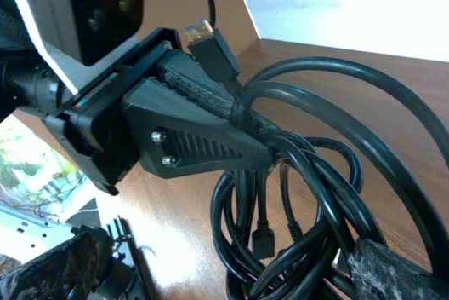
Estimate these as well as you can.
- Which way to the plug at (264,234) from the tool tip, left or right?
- Right.
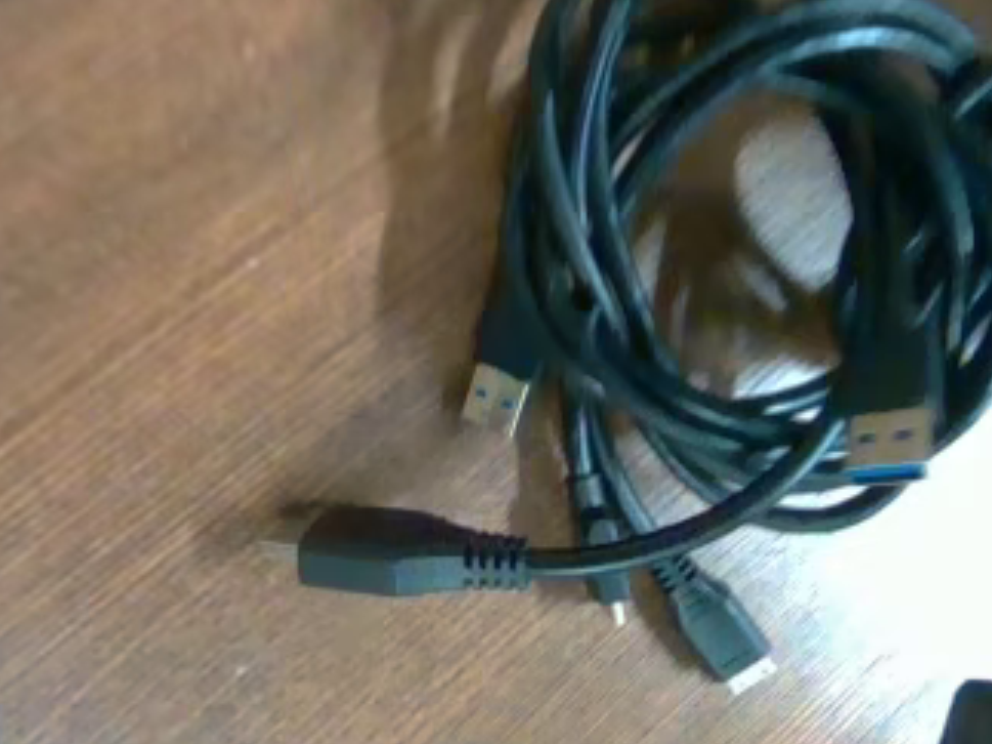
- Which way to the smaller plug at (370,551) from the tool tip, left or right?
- Left.
